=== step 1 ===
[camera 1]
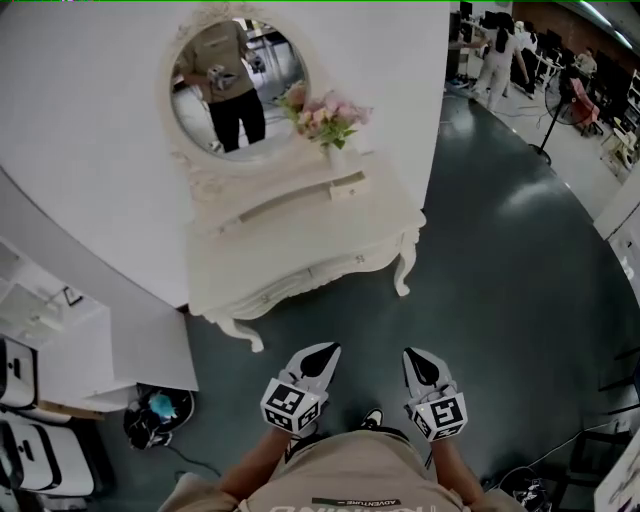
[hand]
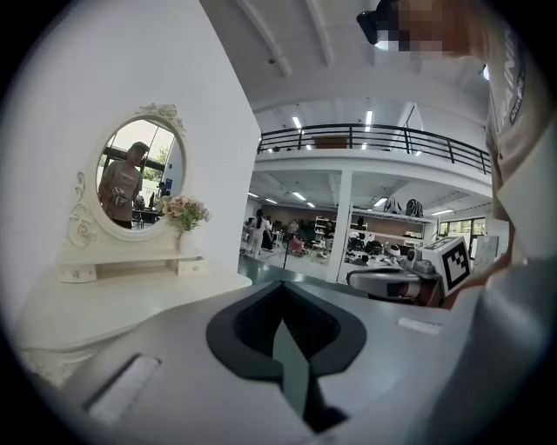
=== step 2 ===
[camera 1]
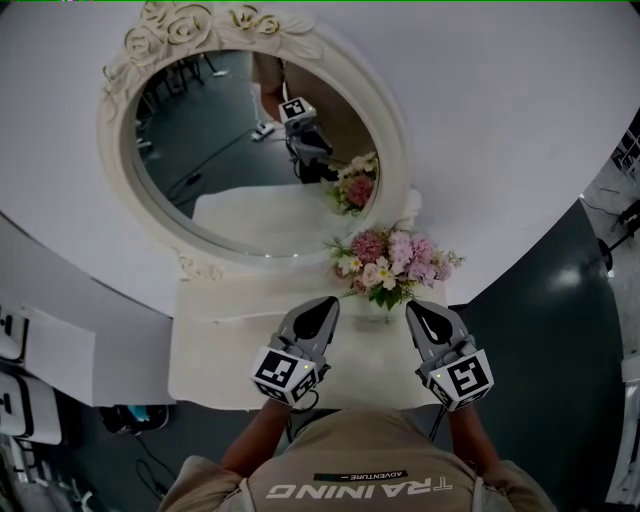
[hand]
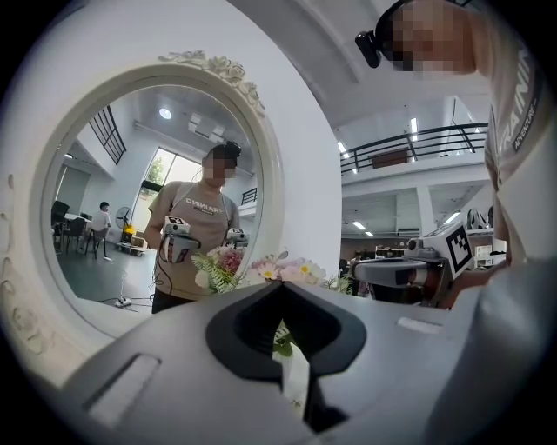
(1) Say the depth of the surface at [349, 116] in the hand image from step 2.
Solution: 3.26 m
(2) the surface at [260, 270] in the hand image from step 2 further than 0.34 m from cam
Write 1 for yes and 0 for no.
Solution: 0
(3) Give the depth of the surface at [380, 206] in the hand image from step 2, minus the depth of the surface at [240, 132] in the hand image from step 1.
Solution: 1.86 m
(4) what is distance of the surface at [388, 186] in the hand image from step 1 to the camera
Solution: 3.02 m
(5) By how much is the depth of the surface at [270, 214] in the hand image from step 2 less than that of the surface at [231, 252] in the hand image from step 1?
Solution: 0.85 m
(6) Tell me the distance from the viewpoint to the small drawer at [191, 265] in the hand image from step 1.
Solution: 0.58 m
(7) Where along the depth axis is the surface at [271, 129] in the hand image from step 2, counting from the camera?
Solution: 0.31 m
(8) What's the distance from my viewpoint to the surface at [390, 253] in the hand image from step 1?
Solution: 2.12 m
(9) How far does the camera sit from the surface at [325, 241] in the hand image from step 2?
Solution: 0.60 m
